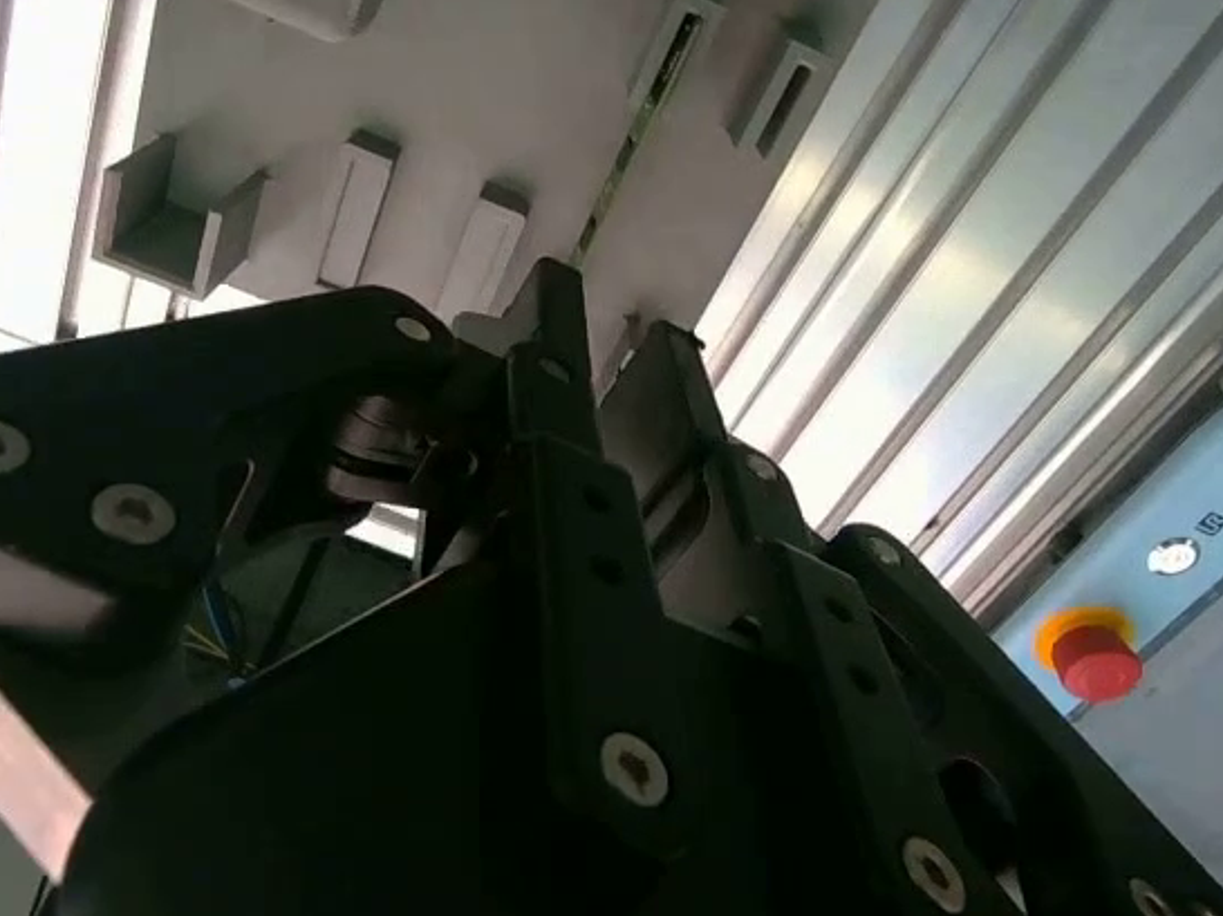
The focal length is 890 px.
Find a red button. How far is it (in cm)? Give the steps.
Position in the image: (1096, 666)
Opposite edges: (1069, 690), (1119, 639)
Size in pixels = √((1119 − 1069)² + (690 − 639)²) = 71 px
Actual size ≈ 2.7 cm
Distance from the camera = focal length × actual size / size in pixels = 890 × 2.7 / 71 = 33.8 cm
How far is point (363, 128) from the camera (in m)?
0.295
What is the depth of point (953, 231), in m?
0.306
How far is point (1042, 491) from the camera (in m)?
0.358
